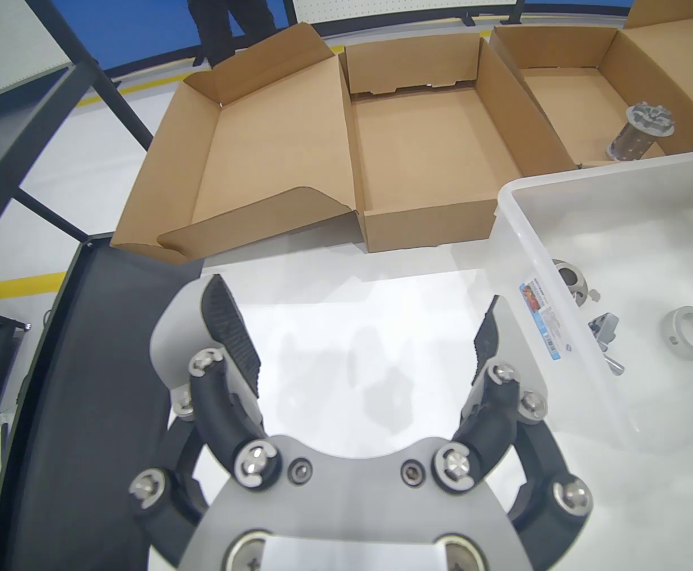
Query: i need the depth for the table located at 336,301
Give it in meters.
Result: 0.283 meters
Query: Depth to the spot at 348,315, please. Give it in meters.
Result: 0.276 meters
Query: Out of the spot at 166,359 and the spot at 439,264, which one is the farther away?
Result: the spot at 439,264
Query: So how far away from us is the spot at 104,158 in this picture? Give it in meters.
Result: 1.364 meters
Query: For this photo, is the spot at 234,237 or the spot at 506,326 closer to the camera?
Result: the spot at 506,326
Query: How far into the scene is the spot at 604,190, counting from the camera? Give it in meters.
Result: 0.221 meters
Query: Estimate, in the real 3D scene, the distance from the table located at 336,301 to the spot at 234,237. Give it in meters.
Result: 0.120 meters
